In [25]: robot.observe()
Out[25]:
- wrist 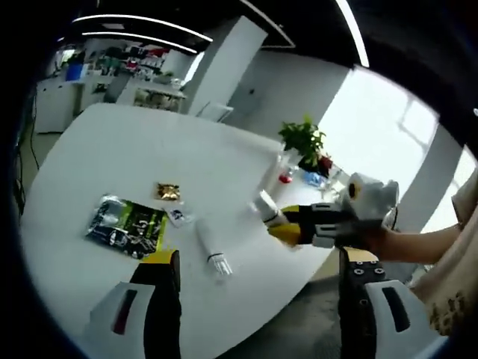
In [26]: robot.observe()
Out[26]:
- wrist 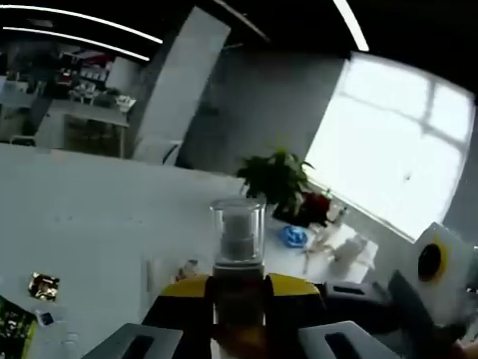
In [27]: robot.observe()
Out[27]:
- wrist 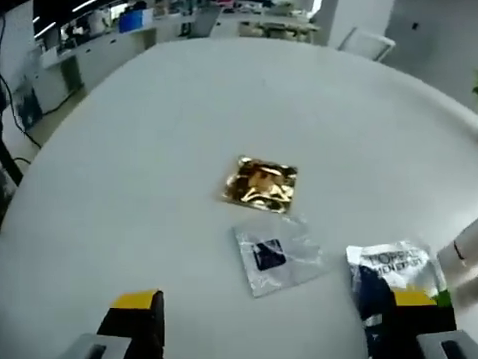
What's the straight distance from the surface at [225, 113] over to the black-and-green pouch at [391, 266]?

Roughly 0.28 metres.

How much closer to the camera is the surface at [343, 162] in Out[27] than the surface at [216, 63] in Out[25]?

1.79 metres.

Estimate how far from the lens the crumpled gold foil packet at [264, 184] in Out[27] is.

Roughly 0.20 metres.

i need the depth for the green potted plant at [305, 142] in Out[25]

Roughly 1.01 metres.

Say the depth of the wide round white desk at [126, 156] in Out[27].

Roughly 0.24 metres.

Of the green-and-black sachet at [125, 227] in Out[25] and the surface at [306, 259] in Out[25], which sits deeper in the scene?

The surface at [306, 259] in Out[25].

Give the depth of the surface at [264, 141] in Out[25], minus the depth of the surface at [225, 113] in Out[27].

1.17 metres.

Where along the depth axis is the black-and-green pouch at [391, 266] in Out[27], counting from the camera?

Roughly 0.14 metres.

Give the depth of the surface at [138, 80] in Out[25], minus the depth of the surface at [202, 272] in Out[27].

1.64 metres.

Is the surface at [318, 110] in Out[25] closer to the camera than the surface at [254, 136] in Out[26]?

Yep.

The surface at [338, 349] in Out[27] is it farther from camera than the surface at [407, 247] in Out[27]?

Nope.

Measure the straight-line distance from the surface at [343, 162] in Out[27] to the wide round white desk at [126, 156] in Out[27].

Roughly 0.26 metres.

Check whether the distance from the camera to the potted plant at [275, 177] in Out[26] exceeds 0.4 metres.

Yep.

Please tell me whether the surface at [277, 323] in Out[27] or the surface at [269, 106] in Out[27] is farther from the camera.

The surface at [269, 106] in Out[27].

